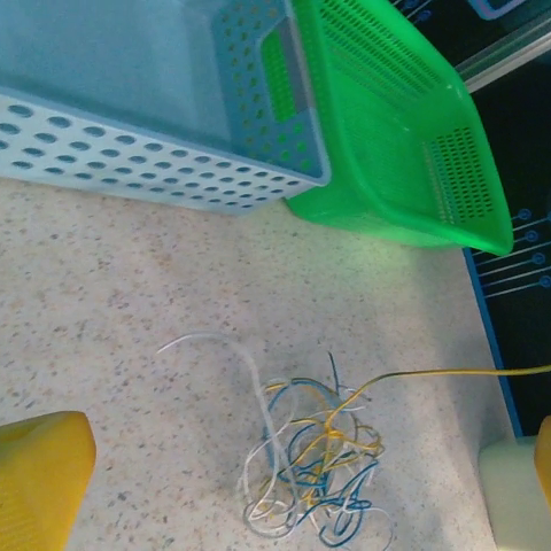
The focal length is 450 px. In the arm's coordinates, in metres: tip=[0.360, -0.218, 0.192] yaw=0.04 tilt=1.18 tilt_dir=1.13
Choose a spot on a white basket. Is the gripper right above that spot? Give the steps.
White basket: pixel (200, 108)
Going straight down, the gripper lands at: (16, 472)
Gap right in the picture ≈ 0.053 m
Gap up in the picture ≈ 0.268 m
Picture right, in the arm's axes = (cos(yaw), sin(yaw)) = (cos(0.04), sin(0.04)) = (0.999, 0.040)
Picture up, in the arm's axes = (-sin(yaw), cos(yaw)) = (-0.040, 0.999)
Move = gap right · picture right + gap up · picture up = 0.053 · (0.999, 0.040) + 0.268 · (-0.040, 0.999) = (0.042, 0.270) m
New position = tip + move = (0.360, -0.218) + (0.042, 0.270) = (0.402, 0.052) m
Length of the move = √(0.042² + 0.270²) = 0.273 m
Lined up (within 0.02 m)? 0.273 ≥ 0.02, so no
